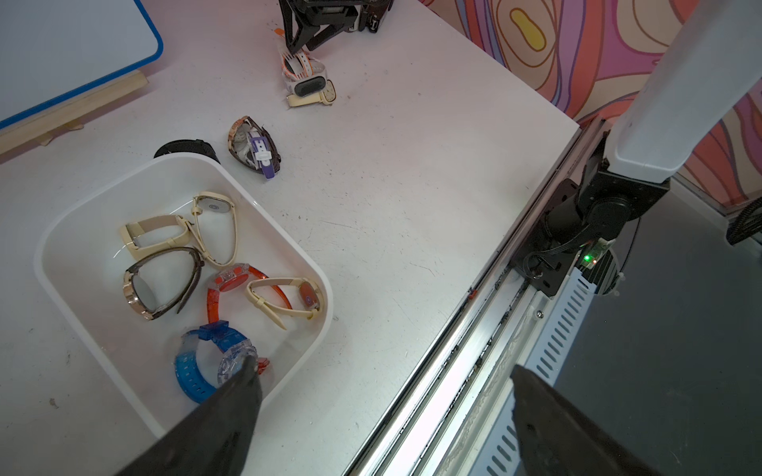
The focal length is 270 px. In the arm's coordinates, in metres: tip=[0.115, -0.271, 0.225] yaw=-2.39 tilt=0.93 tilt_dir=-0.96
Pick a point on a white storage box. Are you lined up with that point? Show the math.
White storage box: pixel (83, 258)
Going straight down, the gripper lands at: (345, 376)
Error right in the picture ≈ -0.254 m
Error up in the picture ≈ 0.095 m
Picture right, in the arm's axes = (cos(yaw), sin(yaw)) = (cos(-2.39), sin(-2.39)) = (-0.731, -0.683)
Picture up, in the arm's axes = (-sin(yaw), cos(yaw)) = (0.683, -0.731)
Move = error right × picture right + error up × picture up = -0.254 × (-0.731, -0.683) + 0.095 × (0.683, -0.731) = (0.251, 0.104) m
Target = tip + move = (0.115, -0.271) + (0.251, 0.104) = (0.366, -0.167) m
Length of the move = √(0.251² + 0.104²) = 0.272 m
Lined up (within 0.02 m)? 0.272 ≥ 0.02, so no
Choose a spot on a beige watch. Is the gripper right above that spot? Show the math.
Beige watch: pixel (326, 96)
Going straight down, the gripper lands at: (345, 376)
Error right in the picture ≈ -0.050 m
Error up in the picture ≈ 0.359 m
Picture right, in the arm's axes = (cos(yaw), sin(yaw)) = (cos(-2.39), sin(-2.39)) = (-0.731, -0.683)
Picture up, in the arm's axes = (-sin(yaw), cos(yaw)) = (0.683, -0.731)
Move = error right × picture right + error up × picture up = -0.050 × (-0.731, -0.683) + 0.359 × (0.683, -0.731) = (0.282, -0.228) m
Target = tip + move = (0.115, -0.271) + (0.282, -0.228) = (0.397, -0.499) m
Length of the move = √(0.282² + (-0.228)²) = 0.363 m
Lined up (within 0.02 m)? 0.363 ≥ 0.02, so no
